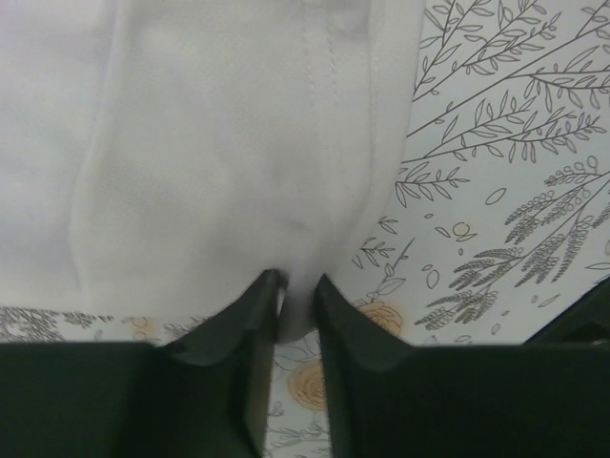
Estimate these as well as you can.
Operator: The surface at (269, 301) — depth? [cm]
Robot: 10.8 centimeters
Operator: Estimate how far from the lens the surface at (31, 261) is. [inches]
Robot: 5.9 inches
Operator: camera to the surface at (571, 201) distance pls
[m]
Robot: 0.132 meters
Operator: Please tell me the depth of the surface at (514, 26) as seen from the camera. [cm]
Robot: 10.8 centimeters
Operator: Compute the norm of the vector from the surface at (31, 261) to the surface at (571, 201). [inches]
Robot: 8.2 inches
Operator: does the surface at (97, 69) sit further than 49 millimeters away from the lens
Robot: yes
